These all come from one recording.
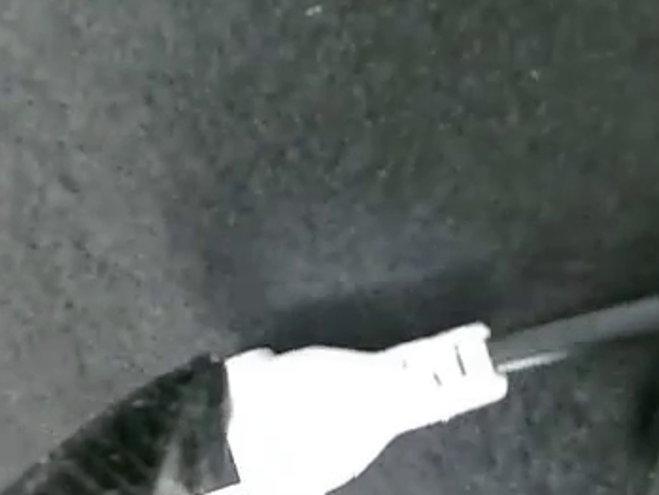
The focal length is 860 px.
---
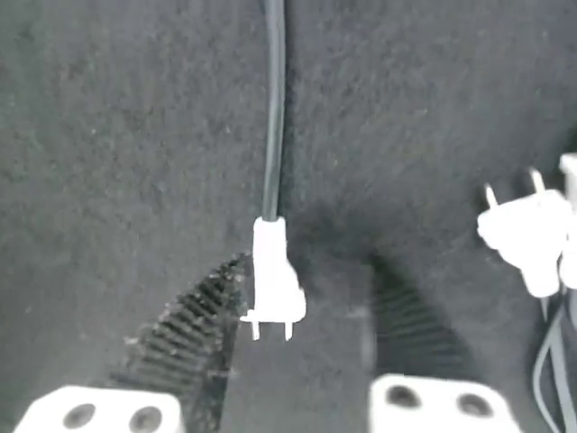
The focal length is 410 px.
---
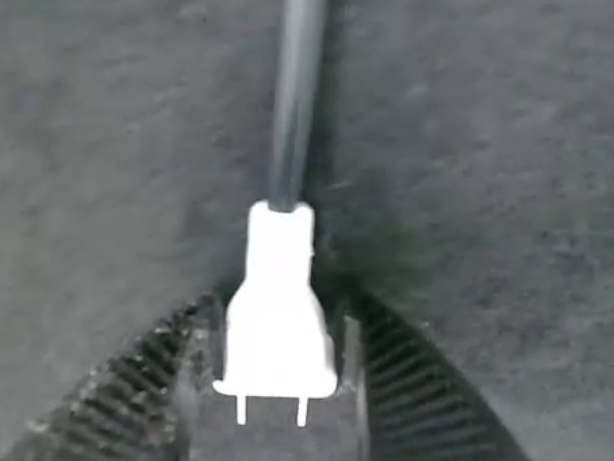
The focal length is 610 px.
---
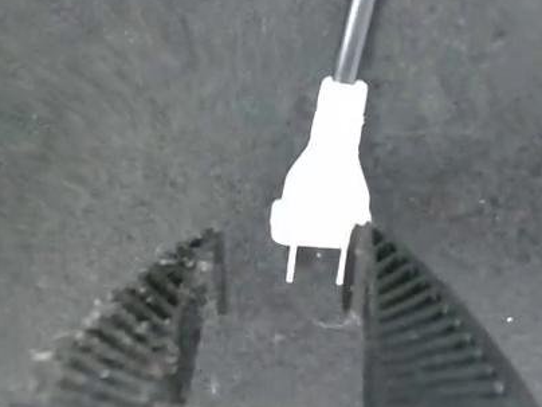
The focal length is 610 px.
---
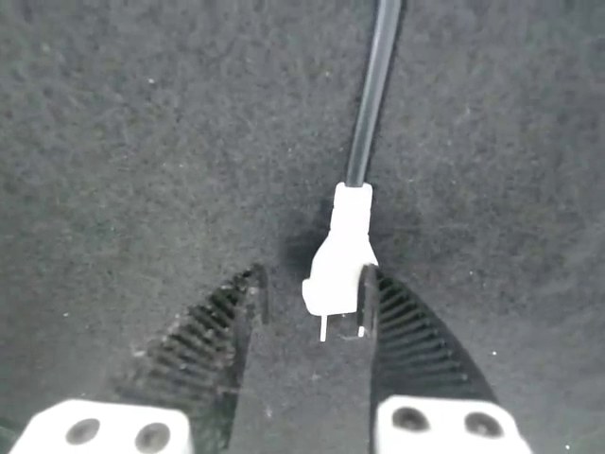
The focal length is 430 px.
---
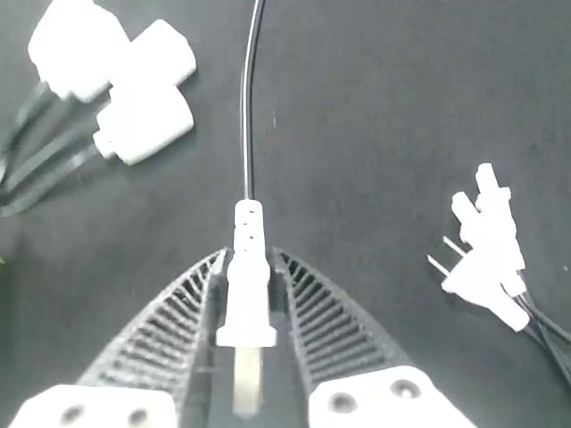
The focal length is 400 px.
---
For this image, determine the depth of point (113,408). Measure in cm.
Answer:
7.2
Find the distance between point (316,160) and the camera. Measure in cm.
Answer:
23.5
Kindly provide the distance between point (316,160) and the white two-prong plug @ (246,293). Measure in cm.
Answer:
13.6
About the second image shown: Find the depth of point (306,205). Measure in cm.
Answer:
14.0
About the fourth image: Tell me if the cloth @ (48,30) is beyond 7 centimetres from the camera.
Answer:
yes
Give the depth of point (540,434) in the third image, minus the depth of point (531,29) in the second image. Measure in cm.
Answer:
3.5
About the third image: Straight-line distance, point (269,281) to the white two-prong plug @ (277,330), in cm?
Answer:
1.0
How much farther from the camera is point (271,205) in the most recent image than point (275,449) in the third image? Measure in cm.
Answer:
7.5
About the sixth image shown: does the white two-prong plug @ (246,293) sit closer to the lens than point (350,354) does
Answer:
no
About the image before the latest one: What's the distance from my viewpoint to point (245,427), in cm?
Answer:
18.0
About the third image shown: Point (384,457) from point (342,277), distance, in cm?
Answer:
3.8
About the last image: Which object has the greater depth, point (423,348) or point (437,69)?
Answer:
point (437,69)
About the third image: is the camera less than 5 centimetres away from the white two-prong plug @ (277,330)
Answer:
no
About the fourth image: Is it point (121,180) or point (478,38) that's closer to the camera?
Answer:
point (478,38)
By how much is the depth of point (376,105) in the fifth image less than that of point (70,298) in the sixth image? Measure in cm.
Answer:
12.2
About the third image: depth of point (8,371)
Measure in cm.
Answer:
14.2
